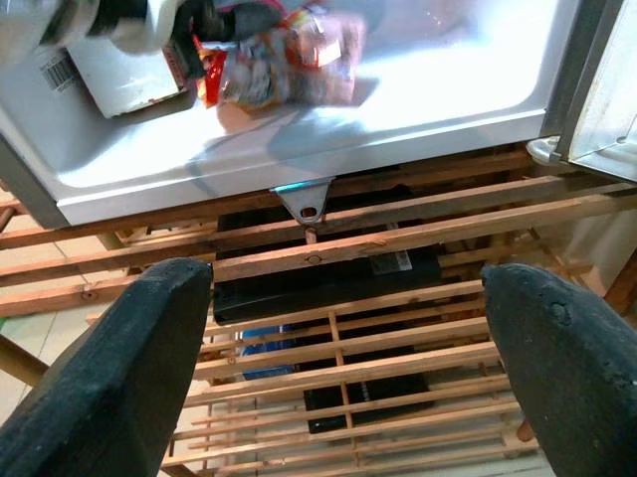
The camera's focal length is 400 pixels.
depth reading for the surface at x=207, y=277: 3.7 in
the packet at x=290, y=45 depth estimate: 11.7 in
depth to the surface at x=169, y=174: 11.3 in
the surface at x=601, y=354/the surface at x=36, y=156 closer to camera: The surface at x=601, y=354
